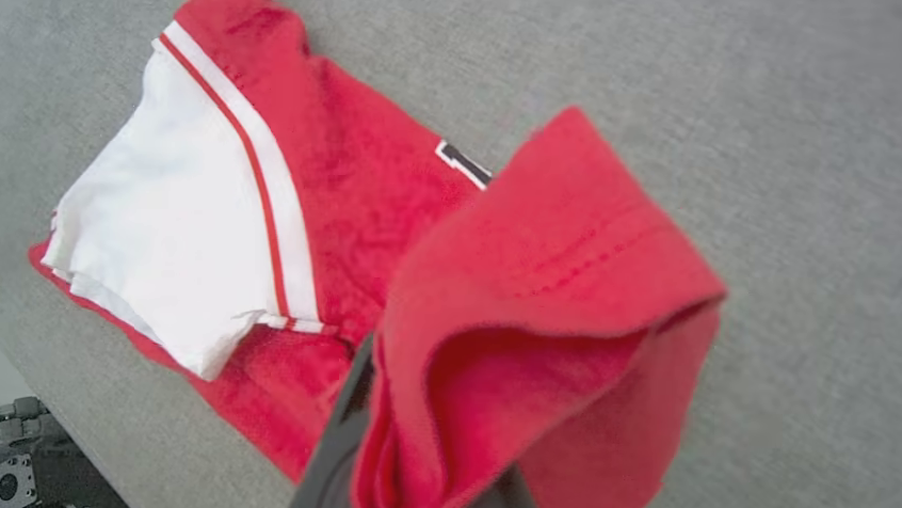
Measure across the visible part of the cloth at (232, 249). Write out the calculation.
Actual span ≈ 16.4 cm
Endpoints: (146, 356), (367, 86)
Apparent span = √((367 − 146)² + (356 − 86)²) = 349 px
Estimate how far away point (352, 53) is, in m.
0.26
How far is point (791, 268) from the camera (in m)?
0.18
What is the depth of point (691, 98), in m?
0.21
